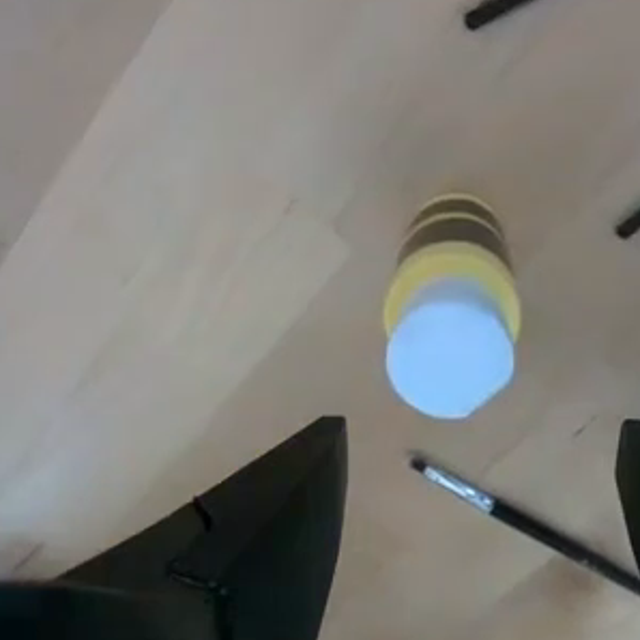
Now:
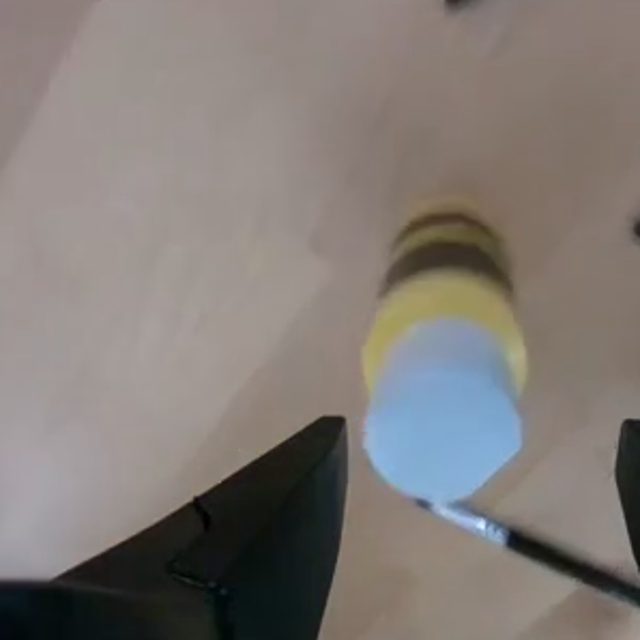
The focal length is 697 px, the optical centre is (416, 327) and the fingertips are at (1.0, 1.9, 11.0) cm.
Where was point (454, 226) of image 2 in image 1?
[463, 213]
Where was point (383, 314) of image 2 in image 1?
[400, 278]
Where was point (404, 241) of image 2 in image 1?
[418, 224]
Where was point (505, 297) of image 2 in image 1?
[506, 272]
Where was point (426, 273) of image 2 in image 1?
[439, 246]
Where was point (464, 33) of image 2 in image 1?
[480, 54]
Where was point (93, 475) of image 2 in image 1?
[119, 428]
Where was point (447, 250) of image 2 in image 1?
[459, 225]
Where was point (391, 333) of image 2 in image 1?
[411, 288]
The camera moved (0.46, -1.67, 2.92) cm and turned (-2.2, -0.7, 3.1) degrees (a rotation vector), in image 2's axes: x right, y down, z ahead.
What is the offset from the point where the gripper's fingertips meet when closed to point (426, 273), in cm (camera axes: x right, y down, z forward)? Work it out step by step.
Match in image 1: (439, 246)
Lens distortion: small
Without the rotation = (439, 246) rotated by (2.2, 0.7, -3.1) degrees = (443, 217)
Disparity in y = 217 − 273 = -56 px
Pixels from centre = 217 − 327 = -110 px
Depth = (focal length × move down − pixels from centre × move ahead) / disparity = (697 × (-1.67) − (-110) × 2.92) / (-56) = (-1163.99 − (-321.2)) / (-56) = -842.79 / (-56) = 15.0 cm
Right of the camera = (x − centre x) × depth / focal length = (426 − 416) × 15.0 / 697 = 0.2 cm
Down from the camera = (y − centre y) × depth / focal length = (273 − 327) × 15.0 / 697 = -1.2 cm
Offset = (right, down, depth) − fingertips = (0.2, -1.2, 15.0) − (1.0, 1.9, 11.0) = (-0.8, -3.1, 4.0) cm
Would the fingertips close on that exact spot? no
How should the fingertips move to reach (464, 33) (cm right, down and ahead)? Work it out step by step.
Match in image 1: (480, 54)
Lens distortion: small
Without the rotation = (480, 54) rotated by (2.2, 0.7, -3.1) degrees = (474, 19)
Disparity in y = 19 − 33 = -14 px
Pixels from centre = 19 − 327 = -308 px
Depth = (focal length × move down − pixels from centre × move ahead) / disparity = (697 × (-1.67) − (-308) × 2.92) / (-14) = (-1163.99 − (-899.36)) / (-14) = -264.63 / (-14) = 18.9 cm
Right of the camera = (x − centre x) × depth / focal length = (464 − 416) × 18.9 / 697 = 1.3 cm
Down from the camera = (y − centre y) × depth / focal length = (33 − 327) × 18.9 / 697 = -8.0 cm
Offset = (right, down, depth) − fingertips = (1.3, -8.0, 18.9) − (1.0, 1.9, 11.0) = (0.3, -9.9, 7.9) cm
Would the fingertips close on that exact spot? no
